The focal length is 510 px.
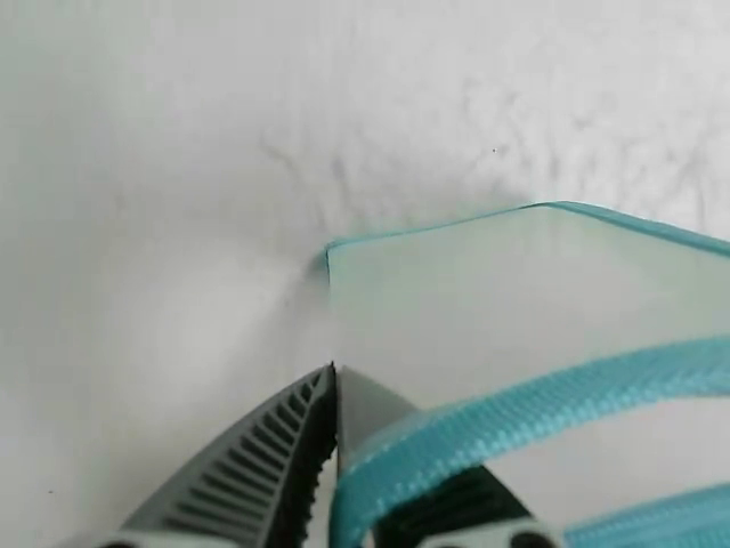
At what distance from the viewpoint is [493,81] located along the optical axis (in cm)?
28.3

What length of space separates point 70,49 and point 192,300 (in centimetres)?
16.2

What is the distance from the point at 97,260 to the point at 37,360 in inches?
2.55

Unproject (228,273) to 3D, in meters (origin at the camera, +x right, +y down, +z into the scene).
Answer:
(-0.076, -0.001, 0.284)

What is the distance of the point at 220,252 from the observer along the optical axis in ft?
0.936

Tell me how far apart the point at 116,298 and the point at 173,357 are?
46 mm

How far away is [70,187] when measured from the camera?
292 millimetres

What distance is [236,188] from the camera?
11.29 inches

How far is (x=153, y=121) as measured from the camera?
0.292 m

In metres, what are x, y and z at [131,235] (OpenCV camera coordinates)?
(-0.131, -0.022, 0.289)

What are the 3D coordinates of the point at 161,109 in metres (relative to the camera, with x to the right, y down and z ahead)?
(-0.115, -0.094, 0.292)

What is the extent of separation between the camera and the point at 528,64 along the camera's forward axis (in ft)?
0.925

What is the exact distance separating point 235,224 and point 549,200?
0.564 ft

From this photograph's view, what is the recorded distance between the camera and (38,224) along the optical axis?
0.292 metres

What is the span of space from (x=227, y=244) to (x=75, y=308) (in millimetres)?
92

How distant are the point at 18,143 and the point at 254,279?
15.9 centimetres

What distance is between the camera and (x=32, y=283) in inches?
11.44

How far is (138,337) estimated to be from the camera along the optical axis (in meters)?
0.285
